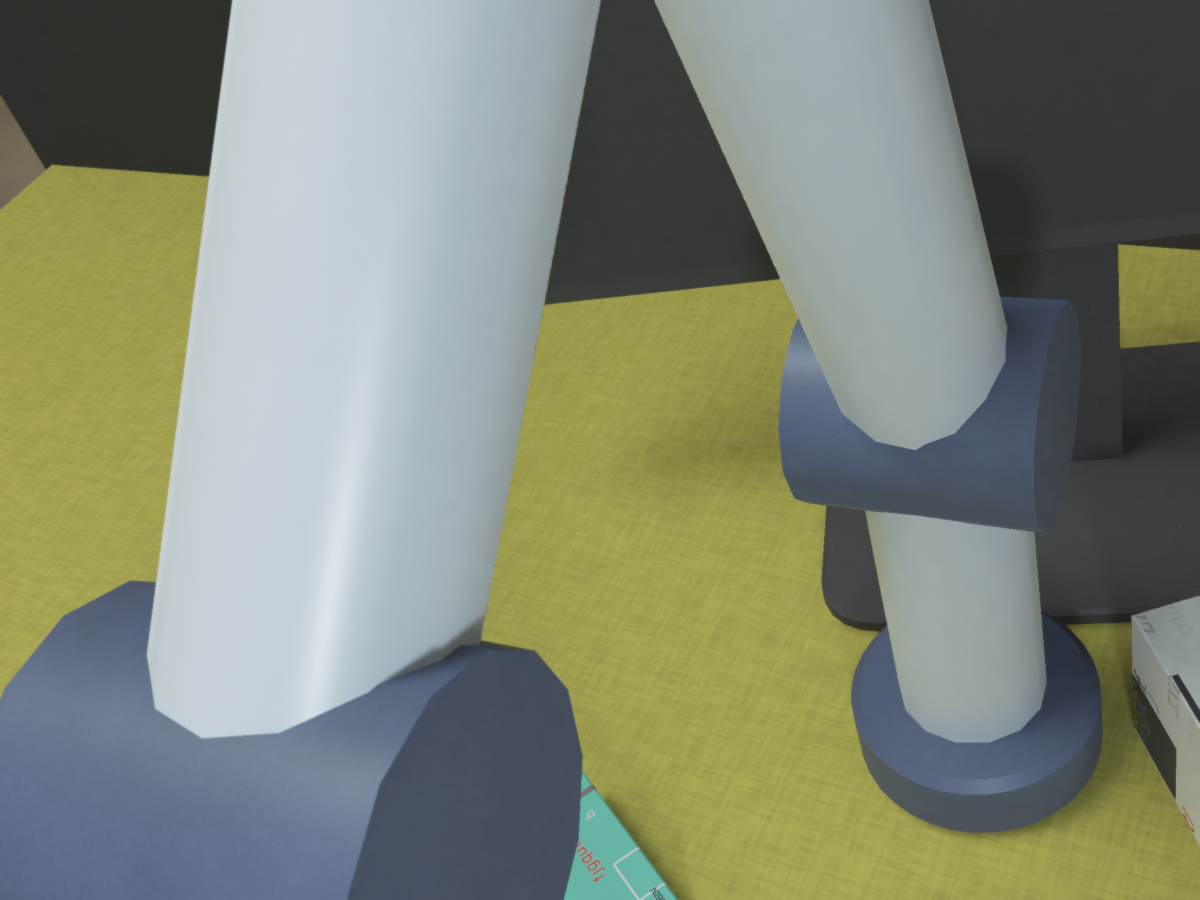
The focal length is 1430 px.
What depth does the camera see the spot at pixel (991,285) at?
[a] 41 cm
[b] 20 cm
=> a
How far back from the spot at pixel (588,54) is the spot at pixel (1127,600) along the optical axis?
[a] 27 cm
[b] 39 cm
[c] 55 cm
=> b
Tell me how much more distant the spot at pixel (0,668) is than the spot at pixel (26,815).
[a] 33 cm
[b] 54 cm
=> b
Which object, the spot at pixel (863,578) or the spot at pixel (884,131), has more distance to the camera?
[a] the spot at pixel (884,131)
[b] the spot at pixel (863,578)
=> b
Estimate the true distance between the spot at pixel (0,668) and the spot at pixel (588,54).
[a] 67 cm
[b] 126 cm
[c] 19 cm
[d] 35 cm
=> a
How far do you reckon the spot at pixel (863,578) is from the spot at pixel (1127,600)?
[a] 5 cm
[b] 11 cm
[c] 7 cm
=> b
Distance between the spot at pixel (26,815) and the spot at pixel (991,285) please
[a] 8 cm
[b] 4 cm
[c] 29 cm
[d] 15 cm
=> c
